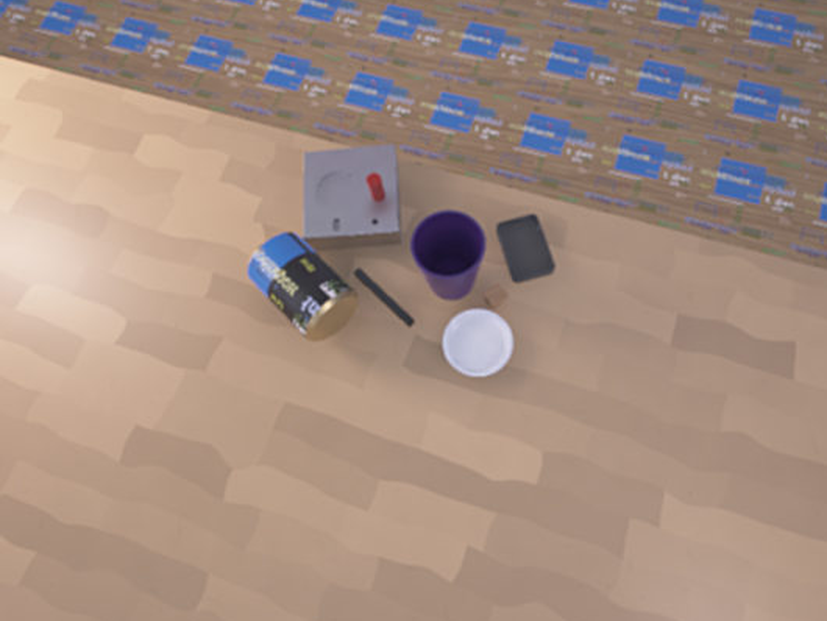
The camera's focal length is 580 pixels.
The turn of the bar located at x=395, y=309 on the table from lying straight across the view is 46 deg.
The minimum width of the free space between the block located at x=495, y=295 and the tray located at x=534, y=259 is 0.7 inches.
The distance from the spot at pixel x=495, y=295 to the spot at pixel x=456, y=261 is 2.6 inches.
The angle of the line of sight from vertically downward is 20 deg.
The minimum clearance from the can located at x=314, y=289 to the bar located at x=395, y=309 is 0.9 inches.
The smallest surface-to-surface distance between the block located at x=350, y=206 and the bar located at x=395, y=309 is 1.2 inches.
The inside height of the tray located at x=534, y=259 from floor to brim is 0.3 inches.
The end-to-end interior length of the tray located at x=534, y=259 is 2.8 inches.
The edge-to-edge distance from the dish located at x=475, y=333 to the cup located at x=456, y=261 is 0.7 inches.
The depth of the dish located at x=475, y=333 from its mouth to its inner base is 0.4 inches.
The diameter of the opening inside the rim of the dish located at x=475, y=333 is 2.7 inches.
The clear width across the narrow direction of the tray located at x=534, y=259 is 1.8 inches.
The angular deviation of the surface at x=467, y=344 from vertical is 90 deg.
